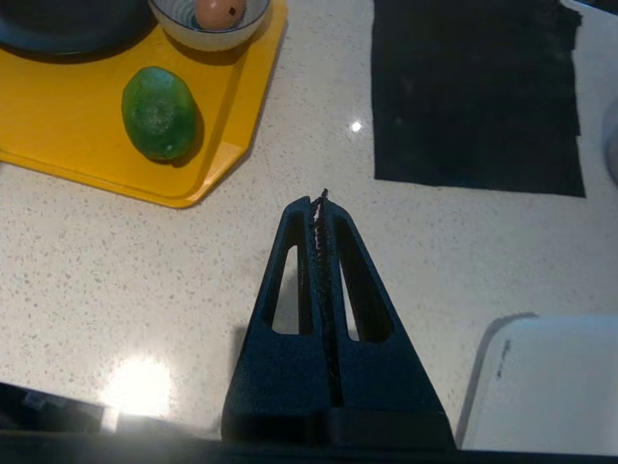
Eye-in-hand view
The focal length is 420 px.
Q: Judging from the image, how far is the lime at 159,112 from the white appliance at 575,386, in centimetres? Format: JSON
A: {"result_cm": 35.3}
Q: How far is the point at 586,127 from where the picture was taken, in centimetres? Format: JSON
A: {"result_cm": 51.3}
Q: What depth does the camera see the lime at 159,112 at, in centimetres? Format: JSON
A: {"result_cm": 32.5}
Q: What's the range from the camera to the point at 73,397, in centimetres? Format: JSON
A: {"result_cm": 30.7}
